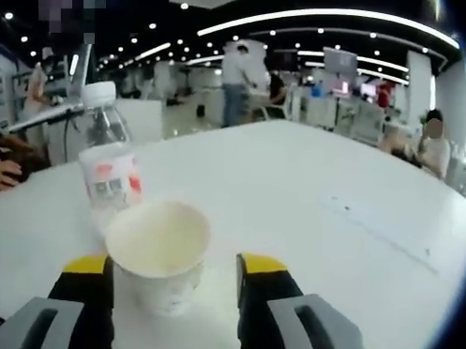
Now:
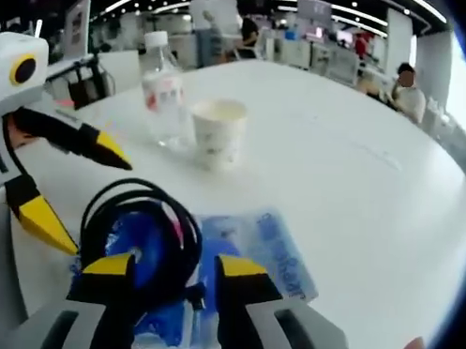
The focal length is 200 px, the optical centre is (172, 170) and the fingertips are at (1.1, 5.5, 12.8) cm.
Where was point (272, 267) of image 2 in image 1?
out of view
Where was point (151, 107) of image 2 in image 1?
[90, 198]
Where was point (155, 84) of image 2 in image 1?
[88, 170]
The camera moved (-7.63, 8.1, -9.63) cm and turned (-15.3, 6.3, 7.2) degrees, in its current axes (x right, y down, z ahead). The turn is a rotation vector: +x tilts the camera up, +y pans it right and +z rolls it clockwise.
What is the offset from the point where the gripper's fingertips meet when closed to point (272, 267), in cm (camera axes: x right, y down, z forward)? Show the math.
Same point in image 1: out of view, so can't triangulate
Depth ≈ 13.5 cm
Right of the camera ≈ 8.2 cm
Down from the camera ≈ 8.0 cm
Offset = (right, down, depth) − fingertips = (8.2, 8.0, 13.5) − (1.1, 5.5, 12.8) = (7.1, 2.5, 0.7) cm
Between the fingers? no
